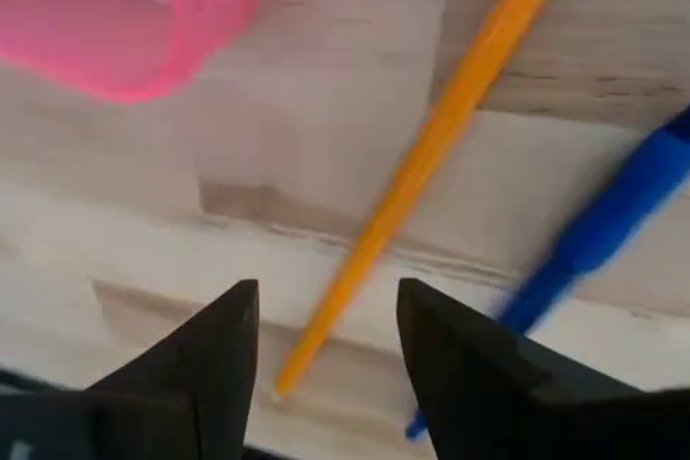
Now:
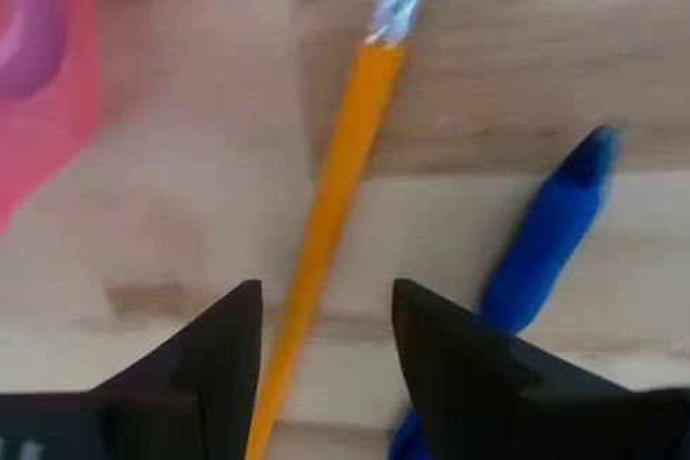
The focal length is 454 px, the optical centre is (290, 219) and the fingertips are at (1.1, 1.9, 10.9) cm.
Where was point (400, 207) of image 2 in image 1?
[504, 142]
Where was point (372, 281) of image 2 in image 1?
[456, 212]
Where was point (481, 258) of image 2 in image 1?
[567, 203]
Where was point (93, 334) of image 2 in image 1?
[175, 226]
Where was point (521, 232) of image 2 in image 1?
[613, 181]
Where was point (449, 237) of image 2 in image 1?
[542, 178]
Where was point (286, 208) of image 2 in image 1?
[390, 133]
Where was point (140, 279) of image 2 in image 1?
[237, 179]
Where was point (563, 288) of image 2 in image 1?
[638, 241]
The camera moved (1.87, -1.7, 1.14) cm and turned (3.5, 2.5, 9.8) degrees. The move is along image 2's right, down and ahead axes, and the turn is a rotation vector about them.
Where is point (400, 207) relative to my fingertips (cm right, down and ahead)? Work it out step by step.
In image 1: (504, 142)
Lens distortion: small
Without the rotation = (504, 142) rotated by (-3.5, -2.5, -9.8) degrees = (465, 139)
Parallax in y = 139 - 207 = -68 px
Pixels from centre = 139 - 219 = -80 px
Depth = (focal length · move down - pixels from centre · move ahead) / parallax = (454 · (-1.7) - (-80) · 1.14) / (-68) = (-771.8 - (-91.2)) / (-68) = -680.6 / (-68) = 10.0 cm
Right of the camera = (x - centre x) · depth / focal length = (400 - 290) · 10.0 / 454 = 2.4 cm
Down from the camera = (y - centre y) · depth / focal length = (207 - 219) · 10.0 / 454 = -0.3 cm
Offset = (right, down, depth) - fingertips = (2.4, -0.3, 10.0) - (1.1, 1.9, 10.9) = (1.3, -2.2, -0.9) cm
Between the fingers? no
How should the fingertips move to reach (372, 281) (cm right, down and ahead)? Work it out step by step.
In image 1: (456, 212)
Lens distortion: small
Without the rotation = (456, 212) rotated by (-3.5, -2.5, -9.8) degrees = (433, 213)
Parallax in y = 213 - 281 = -68 px
Pixels from centre = 213 - 219 = -6 px
Depth = (focal length · move down - pixels from centre · move ahead) / parallax = (454 · (-1.7) - (-6) · 1.14) / (-68) = (-771.8 - (-6.84)) / (-68) = -764.96 / (-68) = 11.2 cm
Right of the camera = (x - centre x) · depth / focal length = (372 - 290) · 11.2 / 454 = 2.0 cm
Down from the camera = (y - centre y) · depth / focal length = (281 - 219) · 11.2 / 454 = 1.5 cm
Offset = (right, down, depth) - fingertips = (2.0, 1.5, 11.2) - (1.1, 1.9, 10.9) = (0.9, -0.4, 0.3) cm
Between the fingers? yes
